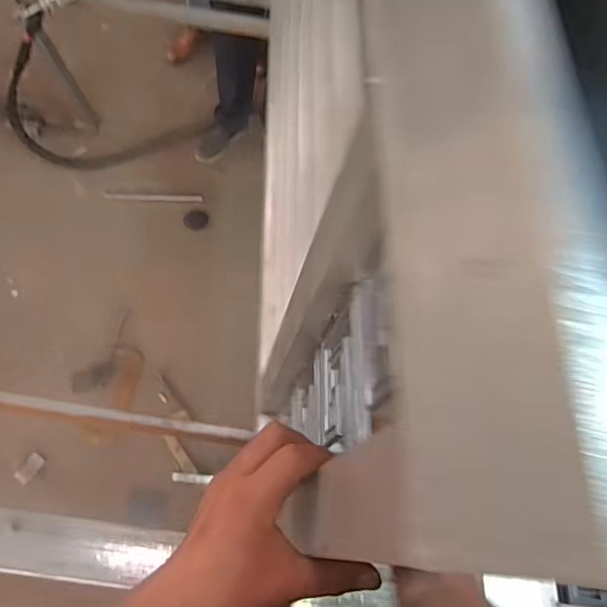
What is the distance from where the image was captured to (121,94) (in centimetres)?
231.3

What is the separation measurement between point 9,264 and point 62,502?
0.866 meters

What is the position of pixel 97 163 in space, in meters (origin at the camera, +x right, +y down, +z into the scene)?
(-0.861, -0.570, 2.106)

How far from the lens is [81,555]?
725mm

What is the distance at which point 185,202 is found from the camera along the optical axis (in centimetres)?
208.1

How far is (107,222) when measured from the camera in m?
2.004

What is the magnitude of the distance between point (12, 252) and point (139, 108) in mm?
980

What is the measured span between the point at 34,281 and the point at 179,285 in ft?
1.668

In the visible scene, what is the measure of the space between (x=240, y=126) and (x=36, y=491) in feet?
4.793

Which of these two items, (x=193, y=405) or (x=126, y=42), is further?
(x=126, y=42)

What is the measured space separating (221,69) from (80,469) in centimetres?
149.3

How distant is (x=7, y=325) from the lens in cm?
173.2

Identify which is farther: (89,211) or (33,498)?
(89,211)

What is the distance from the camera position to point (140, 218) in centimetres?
203.5

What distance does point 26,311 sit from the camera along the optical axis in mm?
1759

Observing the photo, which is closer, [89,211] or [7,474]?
[7,474]

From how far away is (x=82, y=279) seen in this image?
1.842 metres

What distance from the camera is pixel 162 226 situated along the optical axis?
2.030 metres

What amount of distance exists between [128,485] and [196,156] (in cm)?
128.8

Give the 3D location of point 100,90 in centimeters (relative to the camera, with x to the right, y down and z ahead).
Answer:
(-92.0, -94.3, 228.0)

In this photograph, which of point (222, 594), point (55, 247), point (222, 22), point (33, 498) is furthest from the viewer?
point (55, 247)

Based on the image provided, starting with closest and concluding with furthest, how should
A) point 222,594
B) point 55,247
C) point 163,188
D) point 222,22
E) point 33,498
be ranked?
point 222,594 → point 33,498 → point 222,22 → point 55,247 → point 163,188

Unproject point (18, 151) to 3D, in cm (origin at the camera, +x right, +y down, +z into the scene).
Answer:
(-121.0, -63.5, 212.7)
